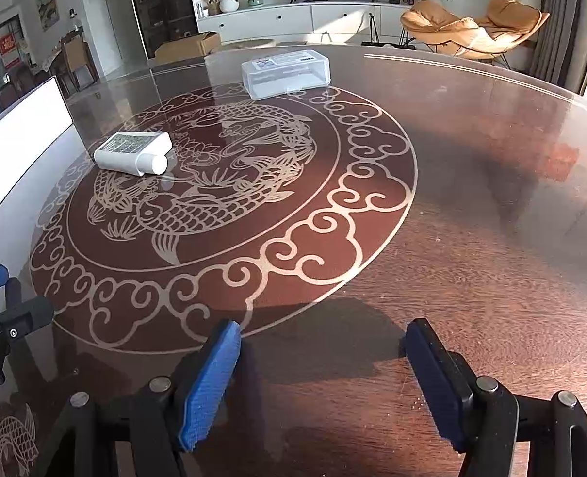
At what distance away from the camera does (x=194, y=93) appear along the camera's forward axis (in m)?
0.344

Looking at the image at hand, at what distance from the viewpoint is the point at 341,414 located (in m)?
0.102

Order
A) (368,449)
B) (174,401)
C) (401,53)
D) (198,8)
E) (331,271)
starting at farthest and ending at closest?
(198,8) → (401,53) → (331,271) → (368,449) → (174,401)

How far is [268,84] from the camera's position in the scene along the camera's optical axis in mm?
283

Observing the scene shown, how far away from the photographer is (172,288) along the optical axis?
152 mm

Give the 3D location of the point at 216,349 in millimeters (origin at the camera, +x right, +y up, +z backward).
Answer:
(-27, -38, -96)

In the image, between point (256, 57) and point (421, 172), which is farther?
point (256, 57)

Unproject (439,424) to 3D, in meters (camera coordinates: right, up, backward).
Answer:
(0.042, -0.055, -0.067)

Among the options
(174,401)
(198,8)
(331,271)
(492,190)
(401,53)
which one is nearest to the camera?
(174,401)

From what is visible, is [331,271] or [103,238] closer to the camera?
[331,271]

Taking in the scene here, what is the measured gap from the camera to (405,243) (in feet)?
0.499

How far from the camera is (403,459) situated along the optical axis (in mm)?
86

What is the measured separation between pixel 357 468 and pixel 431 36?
5.995ft

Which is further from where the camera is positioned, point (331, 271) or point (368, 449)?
point (331, 271)

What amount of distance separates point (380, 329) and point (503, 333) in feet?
0.204

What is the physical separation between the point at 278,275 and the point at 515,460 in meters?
0.145

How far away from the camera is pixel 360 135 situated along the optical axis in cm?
22.6

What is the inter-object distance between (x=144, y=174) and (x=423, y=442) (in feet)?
0.867

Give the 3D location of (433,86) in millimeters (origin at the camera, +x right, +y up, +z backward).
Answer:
(162, 183, -293)

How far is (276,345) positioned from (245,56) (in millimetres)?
483

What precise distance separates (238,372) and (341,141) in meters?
0.179

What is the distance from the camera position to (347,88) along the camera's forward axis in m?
0.294

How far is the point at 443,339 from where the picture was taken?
11.5 centimetres
